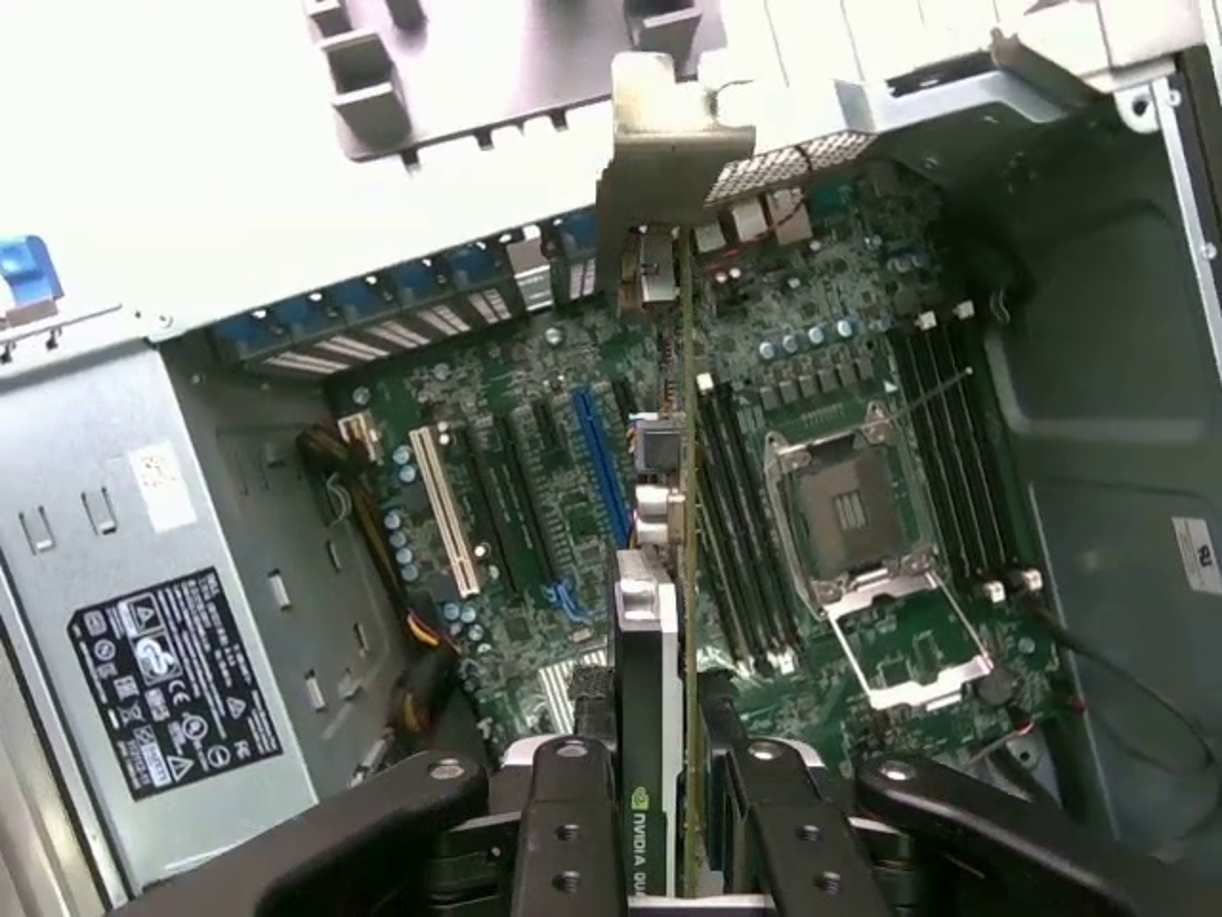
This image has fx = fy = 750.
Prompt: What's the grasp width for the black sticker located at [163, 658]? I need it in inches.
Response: 1.9 in

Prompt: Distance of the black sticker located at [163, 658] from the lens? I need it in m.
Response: 0.236 m

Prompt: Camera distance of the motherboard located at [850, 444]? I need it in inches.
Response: 15.3 in

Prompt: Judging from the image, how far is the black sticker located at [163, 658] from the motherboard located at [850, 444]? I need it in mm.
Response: 316 mm

